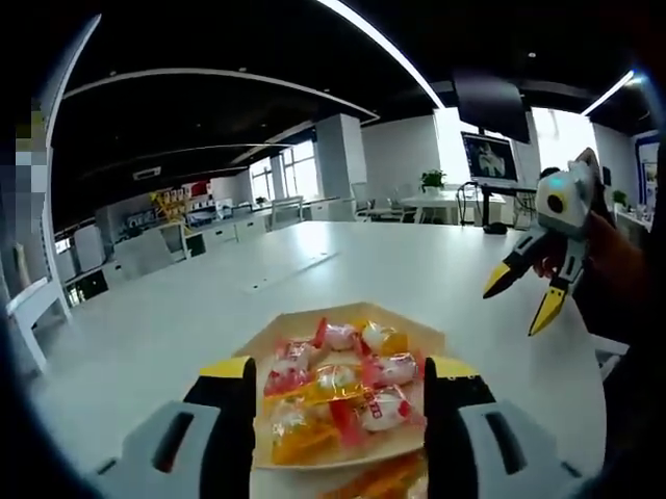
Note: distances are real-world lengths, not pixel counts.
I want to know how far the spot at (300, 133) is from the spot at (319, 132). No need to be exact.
101 cm.
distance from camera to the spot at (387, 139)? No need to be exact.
428 cm.
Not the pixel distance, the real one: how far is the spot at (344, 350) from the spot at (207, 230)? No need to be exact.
224 cm.
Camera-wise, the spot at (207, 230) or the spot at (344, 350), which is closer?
The spot at (344, 350).
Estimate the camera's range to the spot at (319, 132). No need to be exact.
415 cm.
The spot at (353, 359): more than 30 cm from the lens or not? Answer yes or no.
No.
